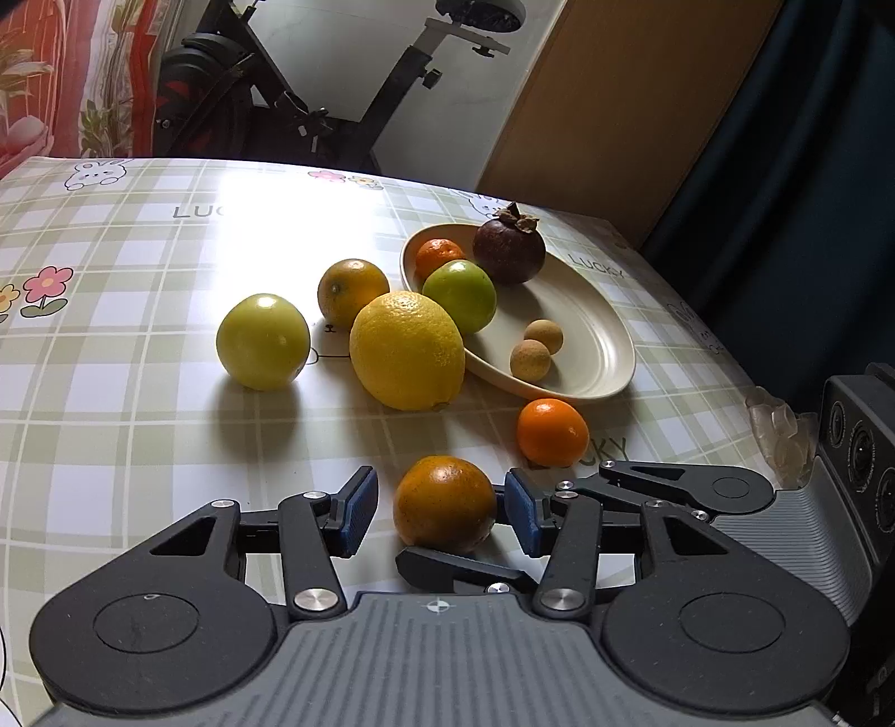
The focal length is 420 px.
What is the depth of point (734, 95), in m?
0.446
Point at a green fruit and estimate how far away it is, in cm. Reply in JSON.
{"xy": [461, 296], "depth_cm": 25.2}
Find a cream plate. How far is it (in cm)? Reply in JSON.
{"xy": [593, 335], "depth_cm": 34.0}
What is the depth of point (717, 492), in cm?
14.5
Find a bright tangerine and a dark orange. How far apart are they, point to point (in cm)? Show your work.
Bright tangerine: at (552, 431), depth: about 21.4 cm
Dark orange: at (442, 497), depth: about 15.2 cm
Offset across the image: about 6.0 cm
Depth offset = 21.4 - 15.2 = 6.2 cm
Straight-line distance = sqrt(offset across the image^2 + depth offset^2) = sqrt(6.0^2 + 6.2^2) = 8.6 cm
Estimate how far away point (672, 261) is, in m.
0.638
